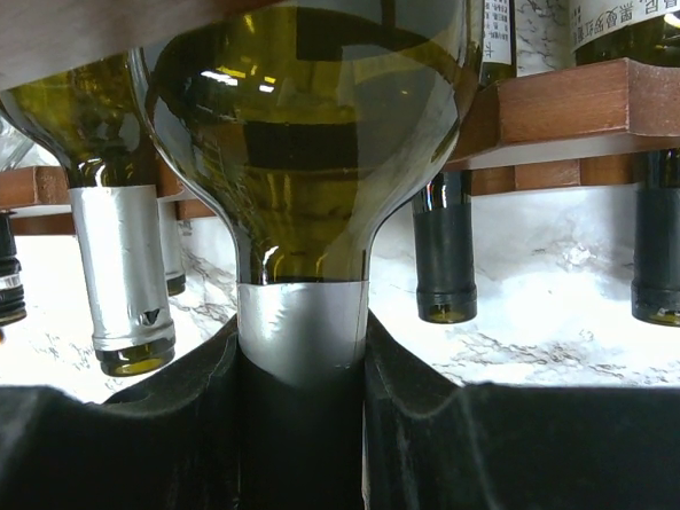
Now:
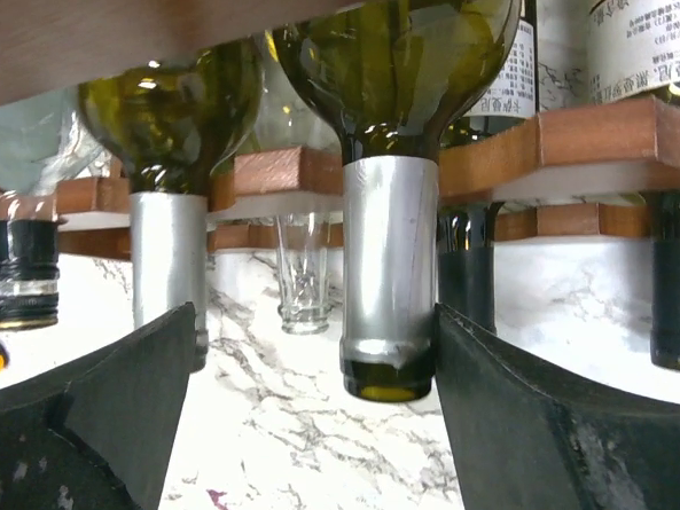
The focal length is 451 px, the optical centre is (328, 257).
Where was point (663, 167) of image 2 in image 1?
[637, 137]
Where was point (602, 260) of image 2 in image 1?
[585, 207]
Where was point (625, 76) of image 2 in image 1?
[608, 8]
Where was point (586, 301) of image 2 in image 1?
[568, 250]
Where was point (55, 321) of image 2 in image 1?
[23, 315]
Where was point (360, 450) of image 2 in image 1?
hidden
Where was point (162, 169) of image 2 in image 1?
[99, 162]
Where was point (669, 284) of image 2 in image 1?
[651, 235]
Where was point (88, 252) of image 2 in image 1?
[57, 231]
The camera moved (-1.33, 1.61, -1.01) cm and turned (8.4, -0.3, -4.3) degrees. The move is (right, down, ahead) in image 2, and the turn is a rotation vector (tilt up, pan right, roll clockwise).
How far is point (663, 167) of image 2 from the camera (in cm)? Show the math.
Same point in image 1: (637, 137)
Lens distortion: small
Without the rotation = (637, 137) rotated by (-8.4, 0.3, 4.3) degrees = (639, 228)
Parallax in y = 228 − 167 = 61 px
Pixels from centre = 228 − 257 = -29 px
Depth = (focal length × move down − pixels from centre × move ahead) / parallax = (451 × 1.61 − (-29) × (-1.01)) / 61 = (726.11 − 29.29) / 61 = 696.82 / 61 = 11.4 cm
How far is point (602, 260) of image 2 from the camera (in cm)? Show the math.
Same point in image 1: (585, 207)
Lens distortion: small
Without the rotation = (585, 207) rotated by (-8.4, 0.3, 4.3) degrees = (588, 293)
Parallax in y = 293 − 260 = 33 px
Pixels from centre = 293 − 257 = 36 px
Depth = (focal length × move down − pixels from centre × move ahead) / parallax = (451 × 1.61 − 36 × (-1.01)) / 33 = (726.11 − (-36.36)) / 33 = 762.47 / 33 = 23.1 cm
